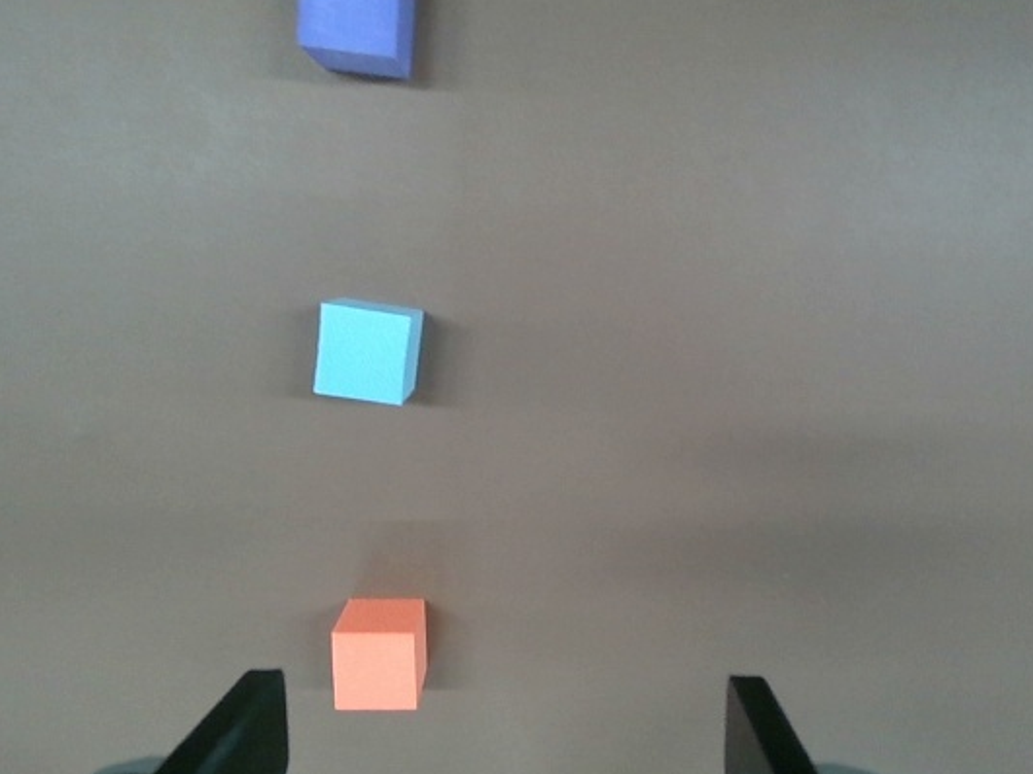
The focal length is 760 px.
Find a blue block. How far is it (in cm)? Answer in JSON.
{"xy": [370, 341], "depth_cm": 50.0}
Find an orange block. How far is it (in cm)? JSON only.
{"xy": [378, 638], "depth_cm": 54.6}
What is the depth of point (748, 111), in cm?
53.6
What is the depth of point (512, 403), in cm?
57.0
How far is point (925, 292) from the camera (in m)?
0.57
